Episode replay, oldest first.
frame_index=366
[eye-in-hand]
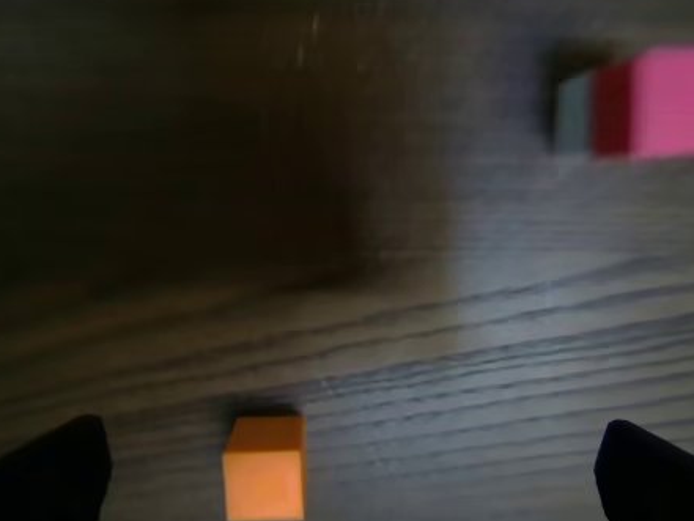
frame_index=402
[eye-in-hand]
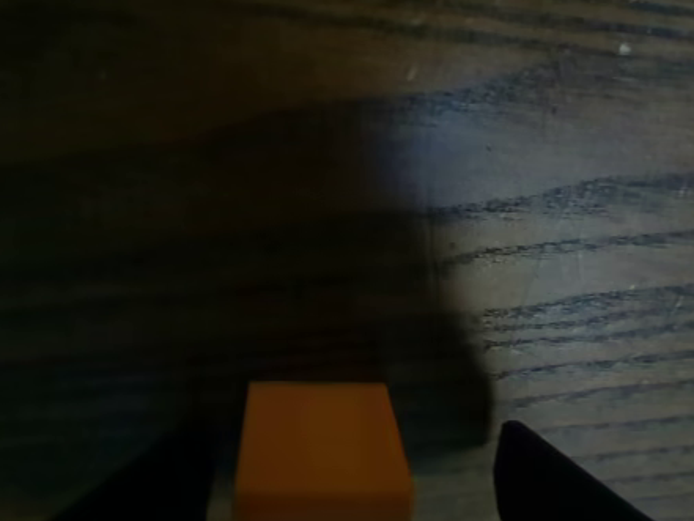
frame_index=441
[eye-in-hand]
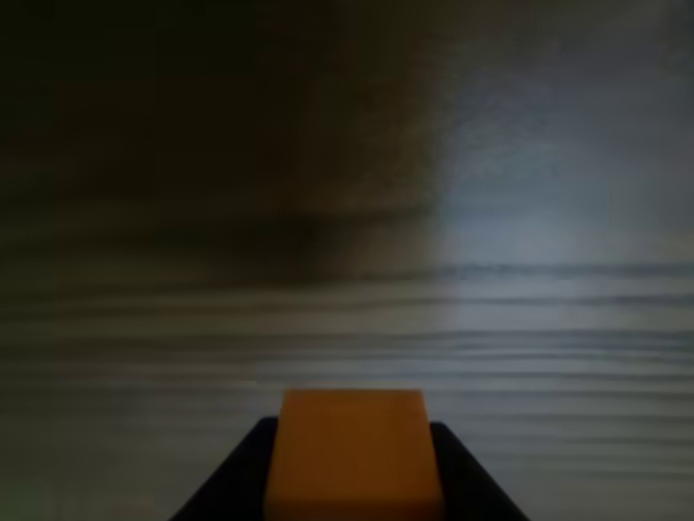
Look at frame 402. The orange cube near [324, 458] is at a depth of 75 mm.
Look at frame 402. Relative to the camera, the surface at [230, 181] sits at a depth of 80 mm.
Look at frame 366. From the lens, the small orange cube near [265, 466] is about 165 mm away.
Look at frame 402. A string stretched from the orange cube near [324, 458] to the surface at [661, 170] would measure 73 mm.
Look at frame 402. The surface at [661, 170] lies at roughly 86 mm from the camera.
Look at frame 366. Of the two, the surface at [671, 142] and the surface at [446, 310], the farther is the surface at [446, 310].
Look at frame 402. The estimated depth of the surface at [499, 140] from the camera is 82 mm.
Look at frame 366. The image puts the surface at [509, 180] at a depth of 179 mm.
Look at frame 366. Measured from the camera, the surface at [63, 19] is 168 mm away.
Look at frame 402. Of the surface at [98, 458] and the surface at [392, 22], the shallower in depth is the surface at [392, 22].
